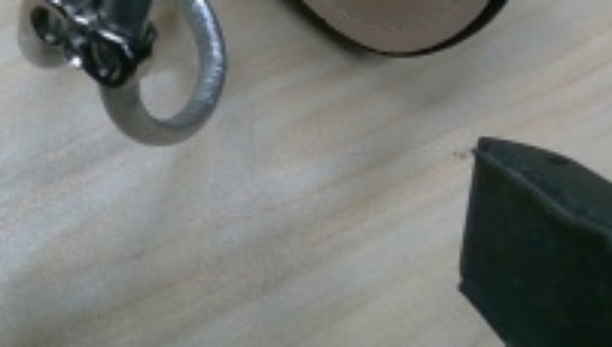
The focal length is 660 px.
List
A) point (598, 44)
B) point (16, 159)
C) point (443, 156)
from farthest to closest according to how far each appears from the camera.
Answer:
1. point (598, 44)
2. point (443, 156)
3. point (16, 159)

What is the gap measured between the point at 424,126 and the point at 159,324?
7.0 centimetres

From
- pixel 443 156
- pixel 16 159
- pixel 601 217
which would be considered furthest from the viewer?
pixel 443 156

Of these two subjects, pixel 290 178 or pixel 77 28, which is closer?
pixel 77 28

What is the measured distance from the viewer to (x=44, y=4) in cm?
7.6

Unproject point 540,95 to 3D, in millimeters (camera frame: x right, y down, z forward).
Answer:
(51, -18, 159)

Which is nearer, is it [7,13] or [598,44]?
[7,13]

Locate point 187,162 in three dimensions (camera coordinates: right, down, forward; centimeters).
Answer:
(-2.4, -0.2, 13.1)

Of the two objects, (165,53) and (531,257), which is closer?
(531,257)

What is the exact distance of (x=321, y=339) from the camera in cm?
12.5

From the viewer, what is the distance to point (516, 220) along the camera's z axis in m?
0.086

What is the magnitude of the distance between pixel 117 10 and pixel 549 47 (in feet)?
0.391

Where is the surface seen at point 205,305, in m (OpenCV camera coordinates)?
(-0.019, 0.024, 0.122)

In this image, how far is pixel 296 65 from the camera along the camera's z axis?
0.480ft

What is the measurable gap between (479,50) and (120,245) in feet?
0.304

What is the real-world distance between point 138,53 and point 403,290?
0.076 meters

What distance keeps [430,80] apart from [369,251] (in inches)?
1.70

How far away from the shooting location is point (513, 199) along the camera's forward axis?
8.7 cm

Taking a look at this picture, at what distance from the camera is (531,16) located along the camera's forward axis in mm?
167

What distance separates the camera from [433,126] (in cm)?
14.9

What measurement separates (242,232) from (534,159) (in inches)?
2.27

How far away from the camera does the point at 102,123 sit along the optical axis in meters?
0.129

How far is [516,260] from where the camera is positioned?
0.087 meters
